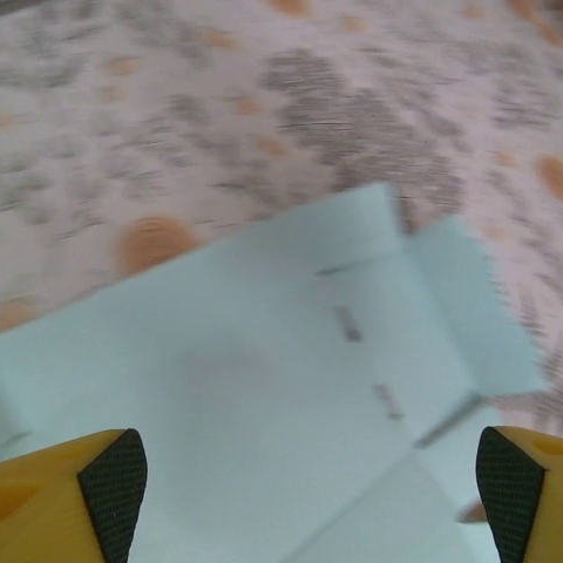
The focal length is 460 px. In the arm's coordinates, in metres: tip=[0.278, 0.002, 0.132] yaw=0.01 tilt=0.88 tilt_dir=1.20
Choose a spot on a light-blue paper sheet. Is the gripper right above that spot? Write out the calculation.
Light-blue paper sheet: pixel (246, 352)
Where the gripper would land: (197, 449)
Error right in the image ~ 0.021 m
Error up in the image ~ 0.044 m
Image right, in the arm's axes = (cos(yaw), sin(yaw)) = (cos(0.01), sin(0.01)) = (1.000, 0.010)
Image up, in the arm's axes = (-sin(yaw), cos(yaw)) = (-0.010, 1.000)
Move = error right * image right + error up * image up = 0.021 * (1.000, 0.010) + 0.044 * (-0.010, 1.000) = (0.021, 0.044) m
Goal = tip + move = (0.278, 0.002) + (0.021, 0.044) = (0.299, 0.046) m
Length of the move = sqrt(0.021**2 + 0.044**2) = 0.049 m
Lined up (within 0.02 m)? 0.049 >= 0.02, so no
